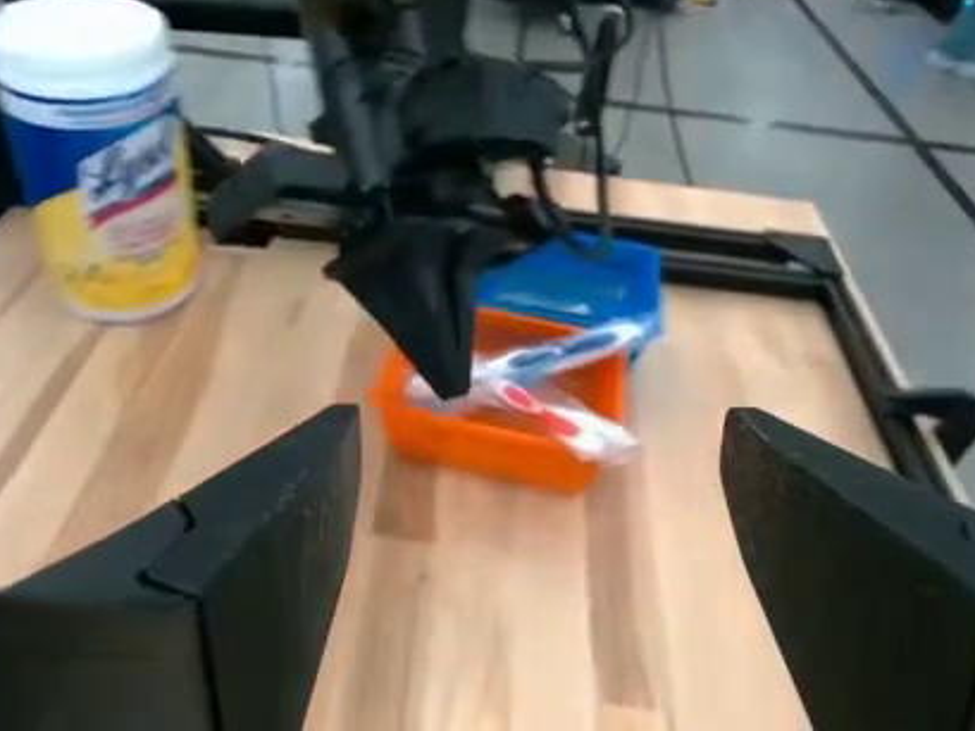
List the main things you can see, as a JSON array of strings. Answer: ["orange bin", "blue bin", "clear-wrapped items", "Lysol canister", "black robot gripper", "wooden tabletop"]
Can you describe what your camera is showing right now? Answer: A black robot gripper is over an orange bin holding clear-wrapped items on a wooden tabletop, with a blue bin behind it and a Lysol canister to the left.
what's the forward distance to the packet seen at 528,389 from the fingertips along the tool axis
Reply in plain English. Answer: In the pointing direction, the distance still to close between the jaws and the packet seen at 528,389 is 339 mm.
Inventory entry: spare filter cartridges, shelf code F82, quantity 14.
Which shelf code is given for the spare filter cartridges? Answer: The shelf code is F82.
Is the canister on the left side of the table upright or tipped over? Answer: Upright
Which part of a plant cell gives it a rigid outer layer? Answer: The cell wall
